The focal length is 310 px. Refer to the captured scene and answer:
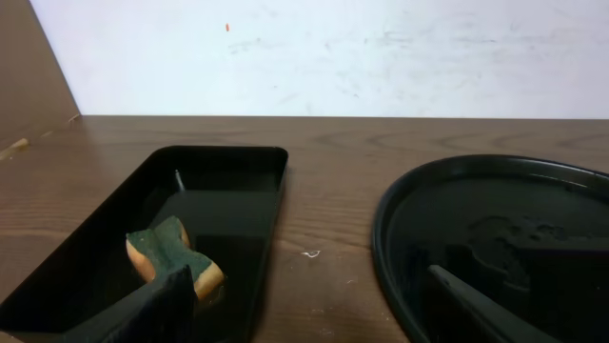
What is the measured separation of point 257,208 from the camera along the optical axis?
377 millimetres

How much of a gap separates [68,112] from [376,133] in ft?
1.974

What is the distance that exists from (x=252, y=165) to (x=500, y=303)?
31.3 cm

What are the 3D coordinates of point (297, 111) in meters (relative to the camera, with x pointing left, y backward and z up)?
(0.018, -0.605, 0.118)

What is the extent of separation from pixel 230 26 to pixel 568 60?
581 millimetres

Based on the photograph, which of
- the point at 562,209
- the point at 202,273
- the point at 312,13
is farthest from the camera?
the point at 312,13

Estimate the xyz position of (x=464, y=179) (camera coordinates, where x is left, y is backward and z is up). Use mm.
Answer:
(-211, -410, -10)

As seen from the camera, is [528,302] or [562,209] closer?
[528,302]

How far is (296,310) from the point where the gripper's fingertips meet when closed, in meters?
0.187

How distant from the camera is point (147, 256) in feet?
0.905

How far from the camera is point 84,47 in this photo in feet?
1.837

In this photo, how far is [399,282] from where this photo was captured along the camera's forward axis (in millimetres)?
277

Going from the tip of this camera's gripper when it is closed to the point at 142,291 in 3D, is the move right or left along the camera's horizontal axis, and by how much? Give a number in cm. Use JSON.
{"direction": "left", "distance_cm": 3.9}

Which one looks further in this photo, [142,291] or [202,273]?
[202,273]

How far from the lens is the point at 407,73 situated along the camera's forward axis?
1.802ft

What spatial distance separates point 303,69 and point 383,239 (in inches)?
14.17

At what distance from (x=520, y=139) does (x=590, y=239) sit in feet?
0.776

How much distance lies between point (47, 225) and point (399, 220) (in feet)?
1.351

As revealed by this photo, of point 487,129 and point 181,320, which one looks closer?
point 181,320

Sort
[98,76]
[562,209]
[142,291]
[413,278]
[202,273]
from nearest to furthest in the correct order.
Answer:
[142,291]
[202,273]
[413,278]
[562,209]
[98,76]

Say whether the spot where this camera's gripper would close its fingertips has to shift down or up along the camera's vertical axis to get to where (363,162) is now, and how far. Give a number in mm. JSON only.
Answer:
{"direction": "up", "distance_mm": 48}

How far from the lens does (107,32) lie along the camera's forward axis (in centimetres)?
54.3

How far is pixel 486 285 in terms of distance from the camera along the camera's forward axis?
27.3cm

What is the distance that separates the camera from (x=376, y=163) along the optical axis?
460 mm

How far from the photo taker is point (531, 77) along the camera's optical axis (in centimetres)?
54.2

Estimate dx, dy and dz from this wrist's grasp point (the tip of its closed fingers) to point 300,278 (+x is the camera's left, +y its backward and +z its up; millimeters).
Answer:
(5, -195, -66)

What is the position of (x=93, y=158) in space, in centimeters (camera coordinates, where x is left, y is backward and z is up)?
(34.3, -49.4, 2.2)
